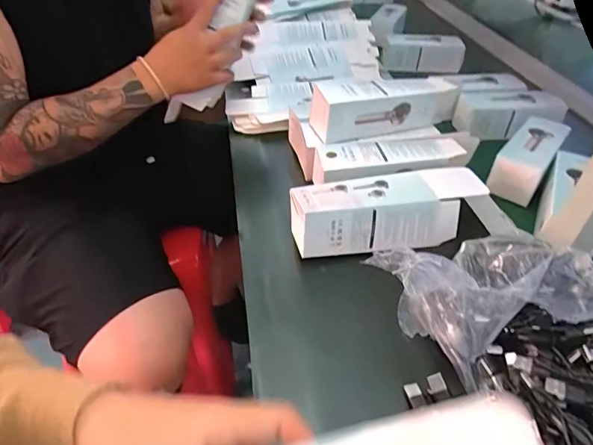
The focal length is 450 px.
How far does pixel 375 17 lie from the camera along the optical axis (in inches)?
43.62

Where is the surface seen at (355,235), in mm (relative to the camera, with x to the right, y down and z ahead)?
(66, 15, 501)

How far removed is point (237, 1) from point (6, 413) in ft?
1.947

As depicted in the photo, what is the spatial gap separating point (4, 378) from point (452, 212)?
45.2 cm

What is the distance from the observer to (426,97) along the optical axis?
58.4 centimetres

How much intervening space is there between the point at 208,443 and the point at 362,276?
0.318 metres

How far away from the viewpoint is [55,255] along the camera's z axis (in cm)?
68.5

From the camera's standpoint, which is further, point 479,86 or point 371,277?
point 479,86

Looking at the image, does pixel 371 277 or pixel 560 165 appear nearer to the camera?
pixel 371 277

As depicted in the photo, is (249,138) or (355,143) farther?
(249,138)

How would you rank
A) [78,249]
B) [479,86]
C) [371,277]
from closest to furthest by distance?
[371,277] < [78,249] < [479,86]

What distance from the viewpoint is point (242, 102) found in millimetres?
786

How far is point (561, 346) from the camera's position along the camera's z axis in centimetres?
36.0

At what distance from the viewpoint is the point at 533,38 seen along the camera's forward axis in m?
1.646

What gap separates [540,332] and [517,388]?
5.3 cm

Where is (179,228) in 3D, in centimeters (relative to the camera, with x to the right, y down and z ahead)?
(-24.7, 1.3, 94.7)

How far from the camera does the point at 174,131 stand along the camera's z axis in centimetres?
79.4

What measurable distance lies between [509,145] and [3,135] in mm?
681

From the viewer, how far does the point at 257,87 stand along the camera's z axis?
0.838 m

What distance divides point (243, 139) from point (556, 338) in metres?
0.539

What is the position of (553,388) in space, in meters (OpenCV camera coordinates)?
(0.188, 0.122, 0.329)

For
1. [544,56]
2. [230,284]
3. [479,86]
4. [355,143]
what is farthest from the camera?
[544,56]

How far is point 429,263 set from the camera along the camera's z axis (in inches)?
14.31
